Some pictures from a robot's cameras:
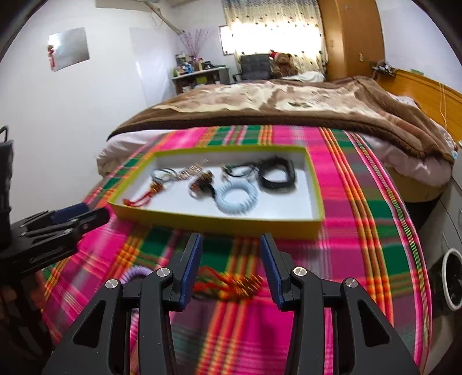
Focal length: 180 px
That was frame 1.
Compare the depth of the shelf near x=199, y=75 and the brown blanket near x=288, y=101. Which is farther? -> shelf
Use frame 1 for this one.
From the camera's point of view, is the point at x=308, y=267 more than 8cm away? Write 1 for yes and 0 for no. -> 1
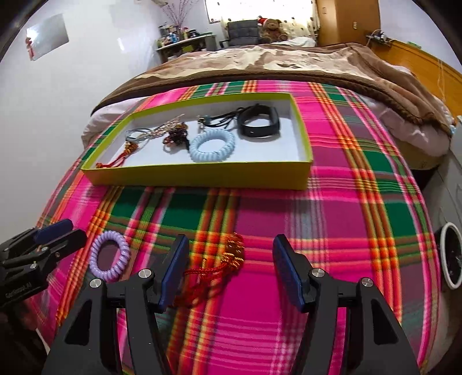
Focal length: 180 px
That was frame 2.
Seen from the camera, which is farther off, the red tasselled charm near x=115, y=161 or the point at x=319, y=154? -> red tasselled charm near x=115, y=161
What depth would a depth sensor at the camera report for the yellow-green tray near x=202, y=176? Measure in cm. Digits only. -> 15
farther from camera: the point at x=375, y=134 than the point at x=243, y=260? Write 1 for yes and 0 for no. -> 1
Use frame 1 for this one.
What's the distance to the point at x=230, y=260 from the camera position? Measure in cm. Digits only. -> 17
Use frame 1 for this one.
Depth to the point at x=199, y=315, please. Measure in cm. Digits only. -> 13
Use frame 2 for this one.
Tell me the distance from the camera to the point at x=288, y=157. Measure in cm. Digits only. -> 18
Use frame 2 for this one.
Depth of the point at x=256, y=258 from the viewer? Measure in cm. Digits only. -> 12
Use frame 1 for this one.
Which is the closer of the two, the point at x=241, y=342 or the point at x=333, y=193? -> point at x=241, y=342
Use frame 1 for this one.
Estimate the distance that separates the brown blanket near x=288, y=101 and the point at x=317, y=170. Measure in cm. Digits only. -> 79
